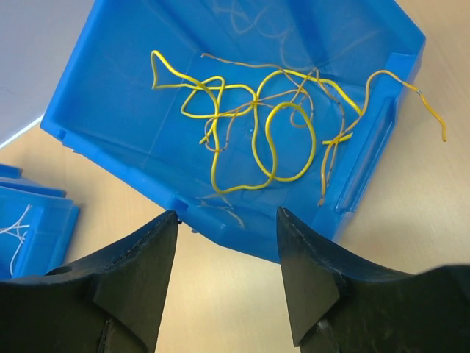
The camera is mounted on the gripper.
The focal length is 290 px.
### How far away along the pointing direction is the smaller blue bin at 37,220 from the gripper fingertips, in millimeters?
87

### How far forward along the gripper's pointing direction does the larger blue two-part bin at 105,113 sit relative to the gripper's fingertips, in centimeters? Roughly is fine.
12

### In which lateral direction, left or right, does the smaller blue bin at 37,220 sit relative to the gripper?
left

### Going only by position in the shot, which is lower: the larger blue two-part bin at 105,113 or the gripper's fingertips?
the gripper's fingertips

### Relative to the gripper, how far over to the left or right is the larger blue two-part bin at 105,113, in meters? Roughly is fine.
left: 0.11

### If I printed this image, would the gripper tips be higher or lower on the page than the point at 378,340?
higher

